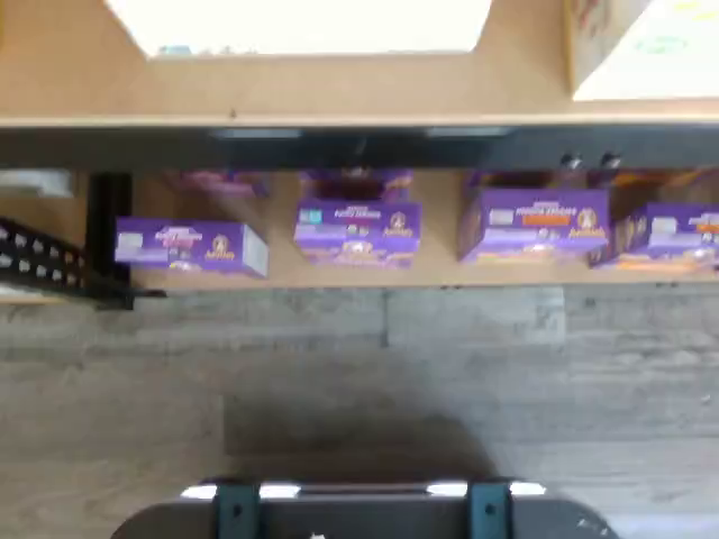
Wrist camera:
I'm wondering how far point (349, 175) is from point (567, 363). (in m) 0.455 meters.
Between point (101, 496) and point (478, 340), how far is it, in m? 0.605 meters.
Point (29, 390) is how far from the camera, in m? 1.028 meters.
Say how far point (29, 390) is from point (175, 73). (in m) 0.883 meters.
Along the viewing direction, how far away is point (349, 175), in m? 0.816 meters.
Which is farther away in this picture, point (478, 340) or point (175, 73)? Point (478, 340).
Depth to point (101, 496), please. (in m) 1.008 meters.
